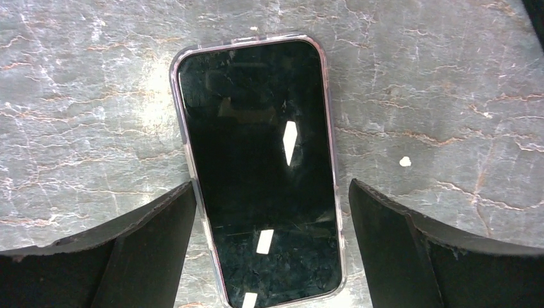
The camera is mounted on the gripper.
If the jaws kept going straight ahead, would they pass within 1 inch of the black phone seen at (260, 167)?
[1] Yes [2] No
1

